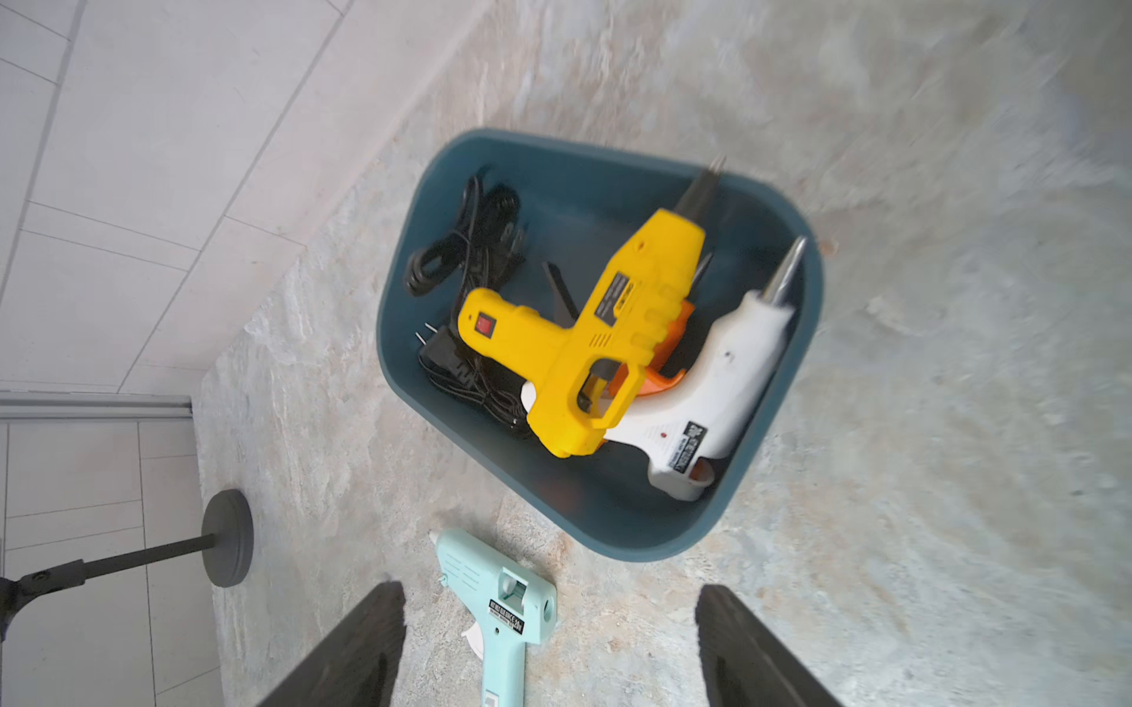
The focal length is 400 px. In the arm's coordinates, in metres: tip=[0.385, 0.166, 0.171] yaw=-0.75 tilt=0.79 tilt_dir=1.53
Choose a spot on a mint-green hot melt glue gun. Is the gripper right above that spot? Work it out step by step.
Mint-green hot melt glue gun: pixel (509, 597)
Where the gripper would land: (682, 510)
Error right in the image ≈ -0.126 m
Error up in the image ≈ -0.074 m
Image right, in the arm's axes = (cos(yaw), sin(yaw)) = (cos(-0.75), sin(-0.75)) = (0.732, -0.682)
Image up, in the arm's axes = (-sin(yaw), cos(yaw)) = (0.682, 0.732)
Move = error right × image right + error up × image up = -0.126 × (0.732, -0.682) + (-0.074) × (0.682, 0.732) = (-0.143, 0.032) m
Target = tip + move = (0.385, 0.166) + (-0.143, 0.032) = (0.242, 0.198) m
Length of the move = √((-0.143)² + 0.032²) = 0.147 m
Lined up (within 0.02 m)? 0.147 ≥ 0.02, so no
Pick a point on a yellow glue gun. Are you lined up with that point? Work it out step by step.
Yellow glue gun: pixel (631, 310)
Where the gripper would land: (682, 510)
Error right in the image ≈ -0.006 m
Error up in the image ≈ 0.083 m
Image right, in the arm's axes = (cos(yaw), sin(yaw)) = (cos(-0.75), sin(-0.75)) = (0.732, -0.682)
Image up, in the arm's axes = (-sin(yaw), cos(yaw)) = (0.682, 0.732)
Move = error right × image right + error up × image up = -0.006 × (0.732, -0.682) + 0.083 × (0.682, 0.732) = (0.052, 0.065) m
Target = tip + move = (0.385, 0.166) + (0.052, 0.065) = (0.437, 0.231) m
Length of the move = √(0.052² + 0.065²) = 0.083 m
Lined up (within 0.02 m)? 0.083 ≥ 0.02, so no
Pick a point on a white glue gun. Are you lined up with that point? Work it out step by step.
White glue gun: pixel (685, 423)
Where the gripper would land: (682, 510)
Error right in the image ≈ 0.003 m
Error up in the image ≈ 0.039 m
Image right, in the arm's axes = (cos(yaw), sin(yaw)) = (cos(-0.75), sin(-0.75)) = (0.732, -0.682)
Image up, in the arm's axes = (-sin(yaw), cos(yaw)) = (0.682, 0.732)
Move = error right × image right + error up × image up = 0.003 × (0.732, -0.682) + 0.039 × (0.682, 0.732) = (0.029, 0.027) m
Target = tip + move = (0.385, 0.166) + (0.029, 0.027) = (0.414, 0.193) m
Length of the move = √(0.029² + 0.027²) = 0.040 m
Lined up (within 0.02 m)? 0.040 ≥ 0.02, so no
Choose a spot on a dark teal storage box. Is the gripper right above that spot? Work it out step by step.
Dark teal storage box: pixel (591, 192)
Where the gripper would land: (682, 510)
Error right in the image ≈ -0.051 m
Error up in the image ≈ 0.169 m
Image right, in the arm's axes = (cos(yaw), sin(yaw)) = (cos(-0.75), sin(-0.75)) = (0.732, -0.682)
Image up, in the arm's axes = (-sin(yaw), cos(yaw)) = (0.682, 0.732)
Move = error right × image right + error up × image up = -0.051 × (0.732, -0.682) + 0.169 × (0.682, 0.732) = (0.078, 0.158) m
Target = tip + move = (0.385, 0.166) + (0.078, 0.158) = (0.463, 0.324) m
Length of the move = √(0.078² + 0.158²) = 0.176 m
Lined up (within 0.02 m)? 0.176 ≥ 0.02, so no
